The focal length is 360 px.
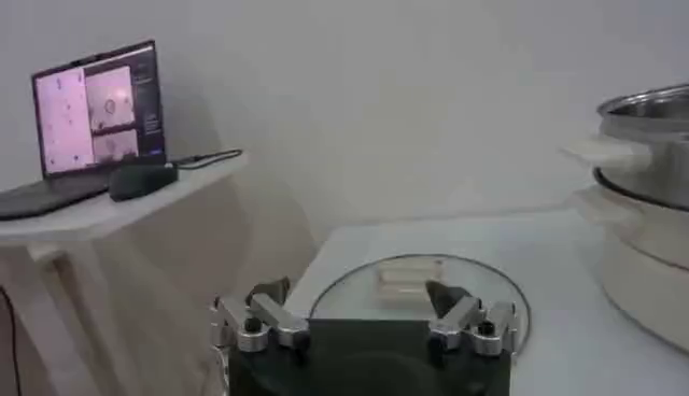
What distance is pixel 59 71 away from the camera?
792 millimetres

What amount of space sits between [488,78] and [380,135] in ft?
0.746

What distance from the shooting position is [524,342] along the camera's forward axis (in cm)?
38.9

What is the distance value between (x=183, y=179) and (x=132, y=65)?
1.092ft

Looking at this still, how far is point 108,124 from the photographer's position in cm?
74.3

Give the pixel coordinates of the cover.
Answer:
[419,282]

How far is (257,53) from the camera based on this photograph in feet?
2.474

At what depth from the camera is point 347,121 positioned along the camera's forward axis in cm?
74.9

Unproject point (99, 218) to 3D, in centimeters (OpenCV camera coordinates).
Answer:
(-28.0, 2.4, 40.7)

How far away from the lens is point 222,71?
2.590 ft

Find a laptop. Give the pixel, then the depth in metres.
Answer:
(98, 109), 0.751 metres

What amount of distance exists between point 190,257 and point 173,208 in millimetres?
151

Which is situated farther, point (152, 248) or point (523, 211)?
point (152, 248)

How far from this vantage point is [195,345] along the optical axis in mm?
1130

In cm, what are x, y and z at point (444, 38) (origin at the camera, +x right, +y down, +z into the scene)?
(18.7, -29.4, 64.9)

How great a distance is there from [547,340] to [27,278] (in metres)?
1.039

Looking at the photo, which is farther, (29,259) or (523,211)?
(29,259)

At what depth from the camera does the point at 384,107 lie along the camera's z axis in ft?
2.357

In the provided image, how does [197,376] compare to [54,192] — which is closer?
[54,192]
